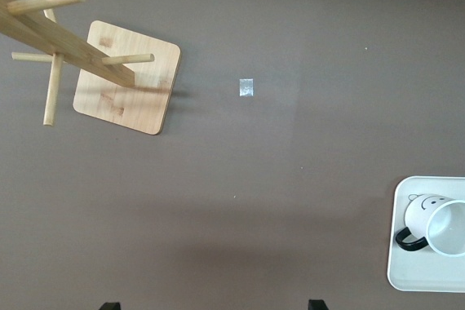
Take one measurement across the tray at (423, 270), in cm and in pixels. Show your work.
Real size ≈ 22.1 cm
Opposite edges: (441, 291), (443, 177)
Size in the image = sqrt((443 - 441)^2 + (291 - 177)^2) = 114 px
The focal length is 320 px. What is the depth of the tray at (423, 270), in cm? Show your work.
Distance = focal length * real size / size in the image = 320 * 22.1 / 114 = 62.0 cm
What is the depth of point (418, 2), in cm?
52.5
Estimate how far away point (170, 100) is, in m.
0.560
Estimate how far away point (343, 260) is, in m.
0.597
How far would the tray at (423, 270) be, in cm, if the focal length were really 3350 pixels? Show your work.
Distance = focal length * real size / size in the image = 3350 * 22.1 / 114 = 649.4 cm
